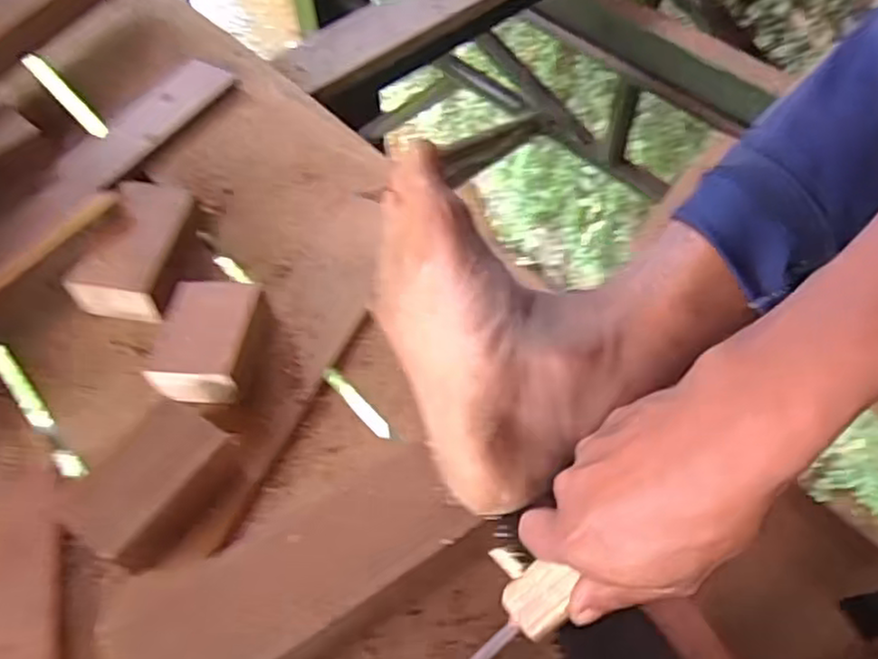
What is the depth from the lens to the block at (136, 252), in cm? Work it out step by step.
Edge pixels: (154, 184), (104, 317)
True size across the view: about 12.6 cm
Size in pixels = sqrt((154 - 104)^2 + (317 - 184)^2) = 142 px
Focal length: about 720 px
Depth = focal length * true size / size in pixels = 720 * 12.6 / 142 = 63.9 cm
